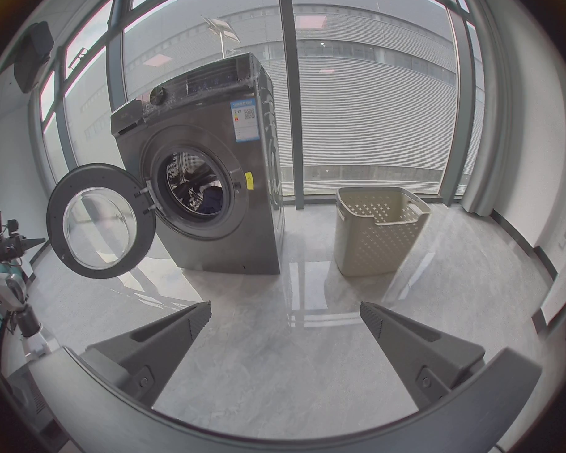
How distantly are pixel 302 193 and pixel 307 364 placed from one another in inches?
40.39

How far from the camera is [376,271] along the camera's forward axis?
672 millimetres

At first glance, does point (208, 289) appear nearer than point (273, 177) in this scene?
No

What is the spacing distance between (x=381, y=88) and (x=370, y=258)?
1.119m

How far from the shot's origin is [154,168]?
1.515 feet

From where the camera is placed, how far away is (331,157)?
1.114 metres

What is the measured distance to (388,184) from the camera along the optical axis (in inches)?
48.91

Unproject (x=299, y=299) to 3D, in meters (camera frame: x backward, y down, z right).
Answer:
(-0.644, 0.310, 0.068)

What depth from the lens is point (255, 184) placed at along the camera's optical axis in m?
0.476

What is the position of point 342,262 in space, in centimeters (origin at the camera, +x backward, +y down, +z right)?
(-69.5, 16.6, 26.9)

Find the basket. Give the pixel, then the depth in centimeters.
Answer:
(379, 231), 53.1 centimeters

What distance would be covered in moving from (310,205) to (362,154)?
0.578m

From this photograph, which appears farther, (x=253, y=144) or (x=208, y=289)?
(x=208, y=289)

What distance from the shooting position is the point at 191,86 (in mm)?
301

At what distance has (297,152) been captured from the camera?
0.992 m

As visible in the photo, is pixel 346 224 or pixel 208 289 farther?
pixel 208 289

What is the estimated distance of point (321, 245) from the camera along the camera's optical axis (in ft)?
2.974

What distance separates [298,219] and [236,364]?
3.012 feet
